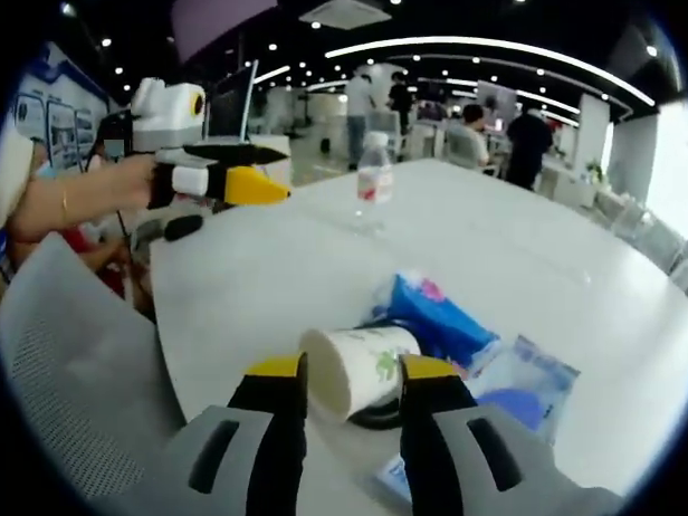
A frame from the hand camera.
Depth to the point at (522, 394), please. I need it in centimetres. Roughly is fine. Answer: 15 centimetres
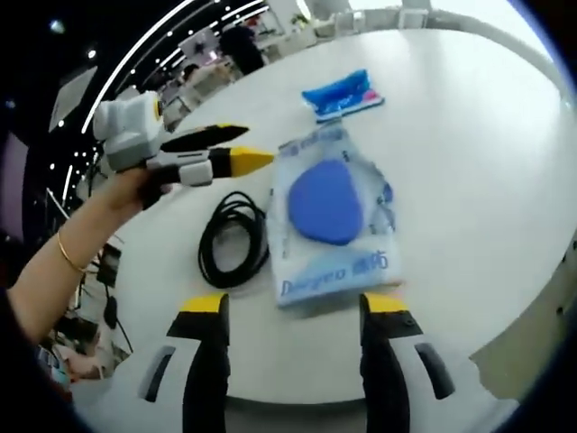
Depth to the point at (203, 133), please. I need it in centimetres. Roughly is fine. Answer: 20 centimetres
